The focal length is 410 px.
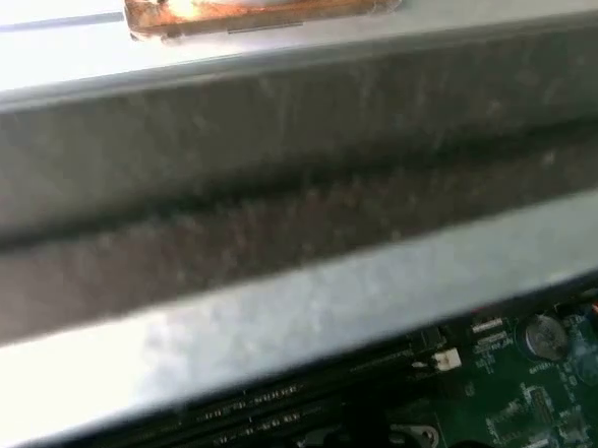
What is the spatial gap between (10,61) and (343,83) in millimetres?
251

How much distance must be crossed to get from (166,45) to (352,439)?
216mm

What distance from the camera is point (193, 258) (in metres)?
0.022

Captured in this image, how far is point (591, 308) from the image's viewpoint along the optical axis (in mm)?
190

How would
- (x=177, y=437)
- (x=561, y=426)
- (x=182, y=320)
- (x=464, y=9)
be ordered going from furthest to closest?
(x=464, y=9) > (x=561, y=426) > (x=177, y=437) > (x=182, y=320)

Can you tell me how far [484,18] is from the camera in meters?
0.260

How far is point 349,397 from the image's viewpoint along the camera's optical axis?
16.1 cm

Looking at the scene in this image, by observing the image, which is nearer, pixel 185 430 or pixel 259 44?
pixel 185 430

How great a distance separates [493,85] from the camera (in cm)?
2.8

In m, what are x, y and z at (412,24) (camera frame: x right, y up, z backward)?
(0.070, 0.124, -0.250)

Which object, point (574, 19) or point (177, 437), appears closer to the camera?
point (177, 437)

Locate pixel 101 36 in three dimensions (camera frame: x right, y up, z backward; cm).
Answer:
(-10.7, 10.2, -22.2)

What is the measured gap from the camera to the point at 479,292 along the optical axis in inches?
0.98

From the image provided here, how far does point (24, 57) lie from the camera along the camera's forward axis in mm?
213

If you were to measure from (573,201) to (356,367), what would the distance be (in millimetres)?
149

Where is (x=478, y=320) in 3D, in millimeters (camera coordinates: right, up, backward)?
(81, -44, -180)

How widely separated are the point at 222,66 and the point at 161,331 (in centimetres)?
22.8

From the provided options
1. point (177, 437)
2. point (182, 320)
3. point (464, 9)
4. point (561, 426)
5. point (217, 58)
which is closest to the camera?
point (182, 320)

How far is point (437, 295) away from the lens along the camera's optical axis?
0.080ft

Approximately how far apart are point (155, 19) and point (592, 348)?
0.901 feet

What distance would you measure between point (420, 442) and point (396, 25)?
0.750 feet

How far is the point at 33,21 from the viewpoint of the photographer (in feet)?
0.720
